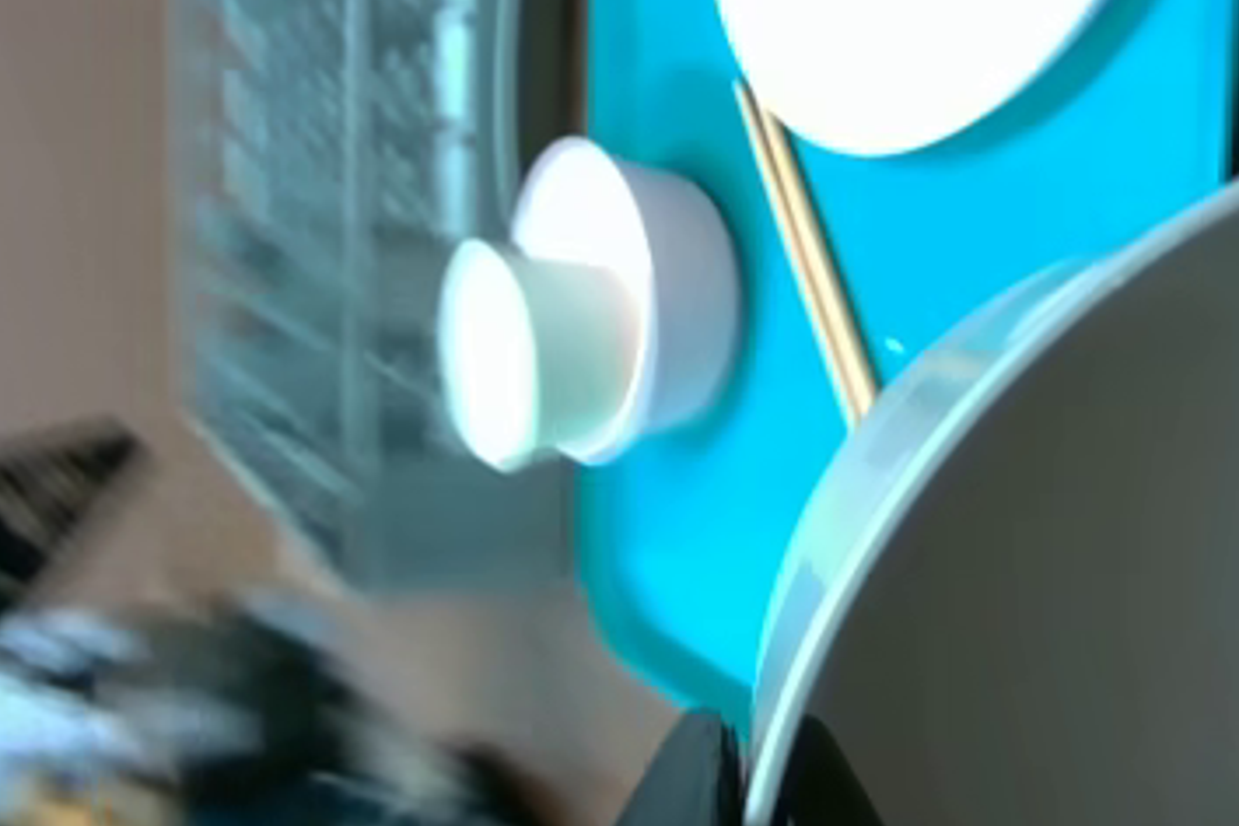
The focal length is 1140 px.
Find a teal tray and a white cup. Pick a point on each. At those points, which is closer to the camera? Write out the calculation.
Teal tray: pixel (1100, 152), depth ~ 29.1 cm
White cup: pixel (533, 313), depth ~ 37.6 cm
Compare the depths: 29.1 < 37.6
Closer to the camera: teal tray
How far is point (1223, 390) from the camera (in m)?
0.12
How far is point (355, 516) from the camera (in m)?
0.52
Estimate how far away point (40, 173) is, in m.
0.99
